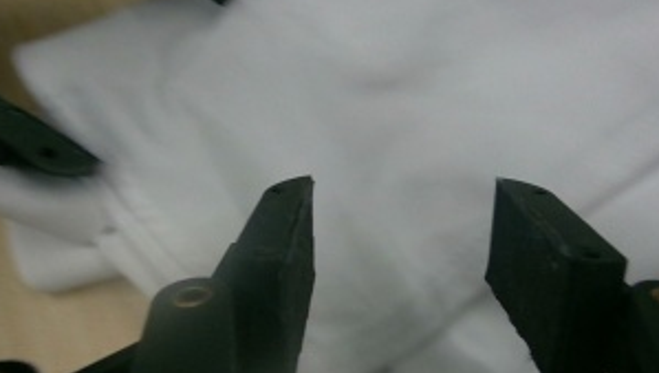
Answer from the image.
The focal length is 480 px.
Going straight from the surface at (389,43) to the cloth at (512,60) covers 47 mm.
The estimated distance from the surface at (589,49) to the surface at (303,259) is 149 mm.
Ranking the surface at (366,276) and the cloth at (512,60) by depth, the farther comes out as the cloth at (512,60).
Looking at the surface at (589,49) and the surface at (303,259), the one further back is the surface at (589,49).
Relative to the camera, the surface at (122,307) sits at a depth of 150 mm.
